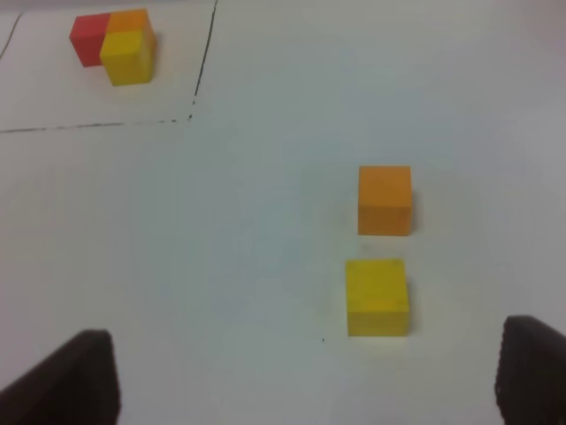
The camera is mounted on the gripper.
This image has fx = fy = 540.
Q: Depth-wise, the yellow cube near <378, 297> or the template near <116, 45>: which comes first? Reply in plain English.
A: Between the yellow cube near <378, 297> and the template near <116, 45>, the one more in the foreground is the yellow cube.
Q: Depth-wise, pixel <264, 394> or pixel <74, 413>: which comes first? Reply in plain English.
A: Between pixel <264, 394> and pixel <74, 413>, the one more in the foreground is pixel <74, 413>.
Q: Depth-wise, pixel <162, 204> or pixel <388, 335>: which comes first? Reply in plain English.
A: Between pixel <162, 204> and pixel <388, 335>, the one more in the foreground is pixel <388, 335>.
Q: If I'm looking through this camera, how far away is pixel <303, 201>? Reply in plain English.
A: From the viewpoint of this photo, pixel <303, 201> is 46.5 cm away.
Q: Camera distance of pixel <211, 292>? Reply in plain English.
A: Seen from the camera, pixel <211, 292> lies at a depth of 41.7 cm.
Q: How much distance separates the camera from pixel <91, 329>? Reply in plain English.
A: From where the picture was taken, pixel <91, 329> is about 40.6 cm away.
